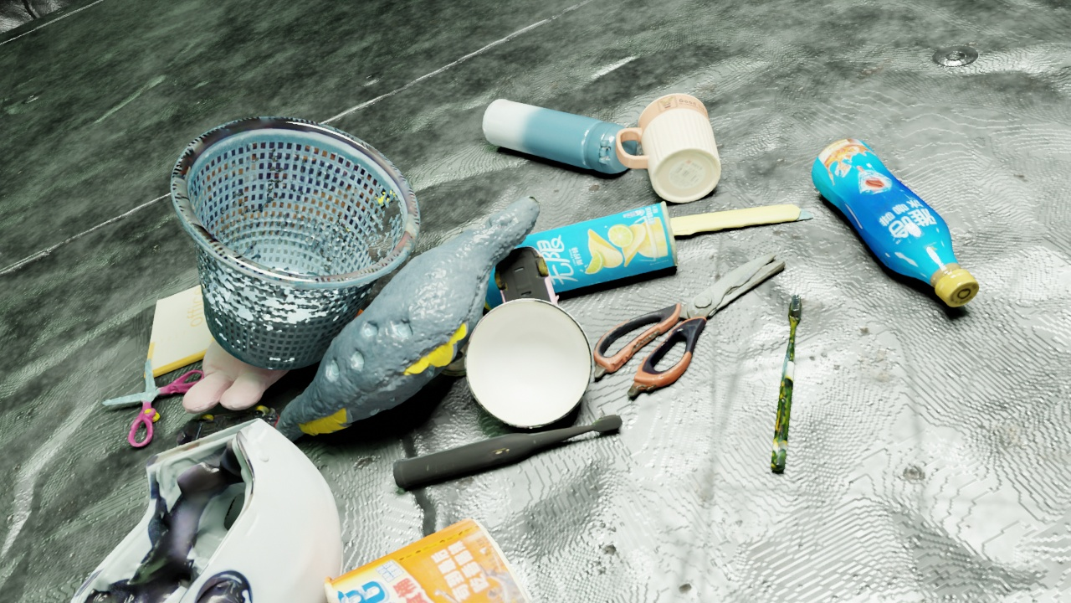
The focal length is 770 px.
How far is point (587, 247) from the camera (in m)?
0.780
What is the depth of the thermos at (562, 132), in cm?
99.7
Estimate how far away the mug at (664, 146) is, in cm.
88.8
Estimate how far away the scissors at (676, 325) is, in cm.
74.3
